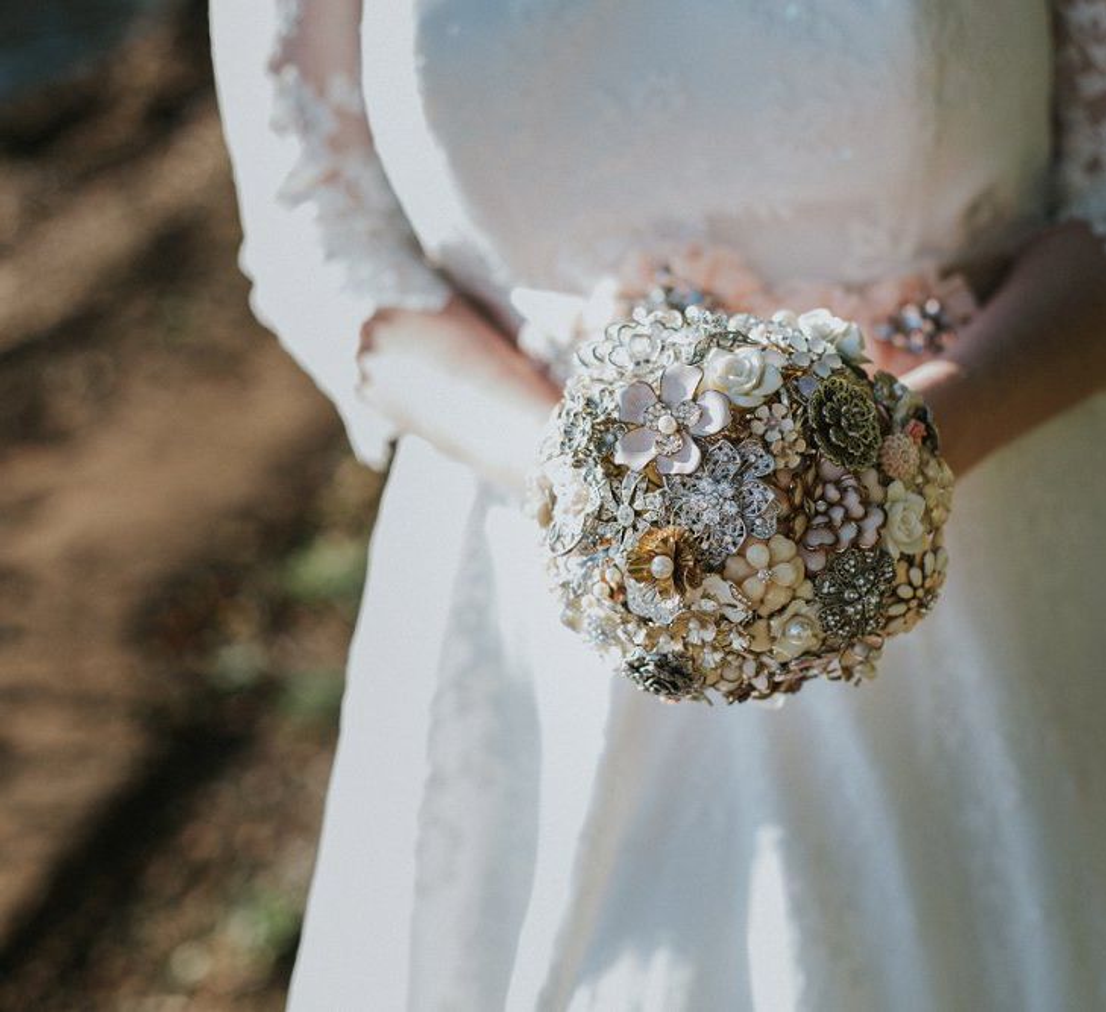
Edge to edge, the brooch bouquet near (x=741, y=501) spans 0.200 metres.
